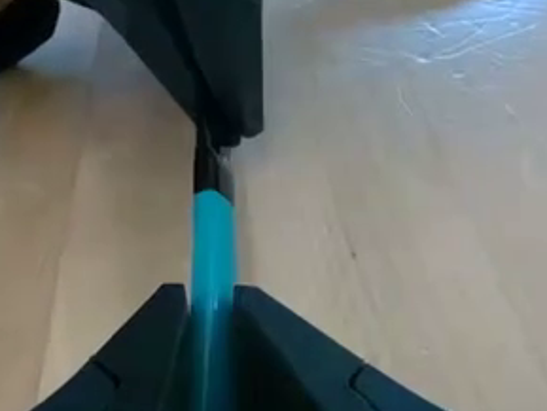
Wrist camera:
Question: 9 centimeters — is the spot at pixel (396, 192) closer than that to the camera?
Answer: No.

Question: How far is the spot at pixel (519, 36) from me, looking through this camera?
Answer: 18.1 centimeters.

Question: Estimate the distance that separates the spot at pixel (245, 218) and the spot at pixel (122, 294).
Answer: 3.4 centimeters.

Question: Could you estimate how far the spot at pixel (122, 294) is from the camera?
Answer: 13.7 centimeters.

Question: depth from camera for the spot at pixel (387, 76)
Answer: 17.8 centimeters.

